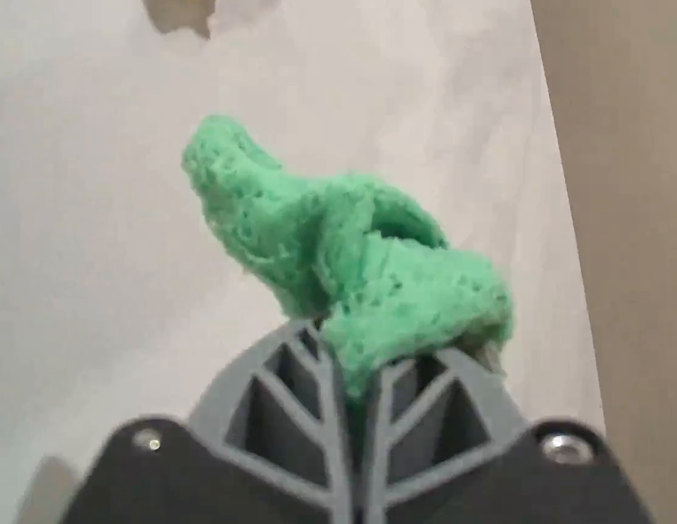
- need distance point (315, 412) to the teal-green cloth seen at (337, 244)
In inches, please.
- 1.3 in
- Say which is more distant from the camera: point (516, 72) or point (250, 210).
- point (516, 72)
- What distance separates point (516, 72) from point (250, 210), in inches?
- 24.2 in
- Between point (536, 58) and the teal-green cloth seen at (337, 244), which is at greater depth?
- point (536, 58)
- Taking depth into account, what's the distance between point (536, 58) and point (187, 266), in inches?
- 25.2 in
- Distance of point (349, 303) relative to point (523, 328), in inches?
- 18.7 in
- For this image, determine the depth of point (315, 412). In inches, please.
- 3.6 in
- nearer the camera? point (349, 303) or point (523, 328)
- point (349, 303)
